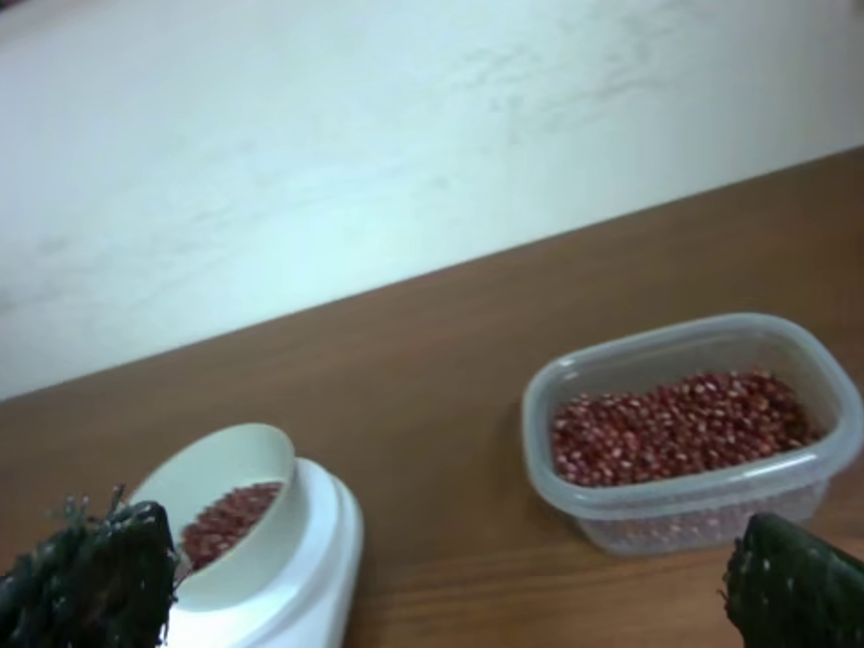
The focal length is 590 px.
[request] Sideways adjustment for the scale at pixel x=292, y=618? Use mm.
[reply] Left: 97 mm
[request] Estimate the left/right move needed to align the gripper with the bowl at pixel x=243, y=456. Use mm.
[reply] Left: 151 mm
[request] What's the approach distance from the fingertips to the scale? Use mm.
[reply] 158 mm
[request] Check the distance from my fingertips to the container at pixel x=675, y=513. Use mm.
[reply] 202 mm
[request] Compute the up-down displacement of the scale from the gripper's pointing axis in the gripper frame. Use mm.
[reply] Down: 218 mm
[request] From the fingertips, how far forward (along the gripper axis) is the bowl at pixel x=243, y=456? Use mm.
[reply] 254 mm
